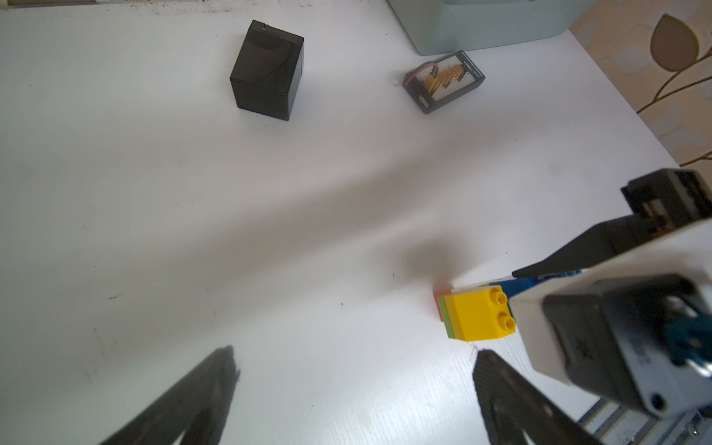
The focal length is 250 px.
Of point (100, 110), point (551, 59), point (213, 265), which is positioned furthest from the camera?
point (551, 59)

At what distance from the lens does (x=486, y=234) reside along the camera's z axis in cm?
34.6

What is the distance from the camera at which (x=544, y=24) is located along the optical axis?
48.9 centimetres

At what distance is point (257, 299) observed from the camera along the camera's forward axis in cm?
26.0

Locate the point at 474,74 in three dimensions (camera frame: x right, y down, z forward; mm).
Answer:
(206, -235, 428)

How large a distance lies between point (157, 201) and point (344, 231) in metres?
0.209

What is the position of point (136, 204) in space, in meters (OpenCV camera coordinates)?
(-0.234, -0.016, 0.266)

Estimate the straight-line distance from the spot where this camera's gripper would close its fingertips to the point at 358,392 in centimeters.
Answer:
19.2

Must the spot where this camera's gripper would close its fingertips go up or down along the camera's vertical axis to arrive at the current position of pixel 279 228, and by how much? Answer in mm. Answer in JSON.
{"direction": "up", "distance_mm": 41}

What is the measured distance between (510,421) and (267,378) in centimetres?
22.6

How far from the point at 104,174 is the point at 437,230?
39.0 cm

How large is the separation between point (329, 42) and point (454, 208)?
318 millimetres

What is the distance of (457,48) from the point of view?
0.452 meters

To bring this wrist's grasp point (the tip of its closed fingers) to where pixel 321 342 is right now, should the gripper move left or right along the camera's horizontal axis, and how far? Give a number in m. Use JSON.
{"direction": "left", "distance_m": 0.035}

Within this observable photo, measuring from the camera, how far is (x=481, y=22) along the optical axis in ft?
1.349

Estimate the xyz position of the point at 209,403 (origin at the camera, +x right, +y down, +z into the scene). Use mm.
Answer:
(-47, 56, 81)

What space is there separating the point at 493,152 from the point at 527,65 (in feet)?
0.803

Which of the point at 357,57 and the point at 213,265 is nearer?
the point at 213,265

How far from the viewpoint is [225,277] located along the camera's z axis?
0.260m

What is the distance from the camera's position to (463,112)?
0.416 m

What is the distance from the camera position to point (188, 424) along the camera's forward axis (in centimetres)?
7.2

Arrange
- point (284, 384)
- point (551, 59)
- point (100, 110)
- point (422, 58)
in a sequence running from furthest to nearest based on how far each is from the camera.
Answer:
point (551, 59) → point (422, 58) → point (100, 110) → point (284, 384)

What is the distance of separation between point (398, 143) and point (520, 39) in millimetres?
391

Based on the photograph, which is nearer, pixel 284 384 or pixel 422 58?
pixel 284 384

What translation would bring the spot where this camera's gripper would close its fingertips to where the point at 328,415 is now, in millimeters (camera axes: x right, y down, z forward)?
(-26, 126, 145)

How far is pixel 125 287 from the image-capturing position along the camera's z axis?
9.43 inches

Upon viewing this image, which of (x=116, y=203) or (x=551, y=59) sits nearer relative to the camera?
(x=116, y=203)
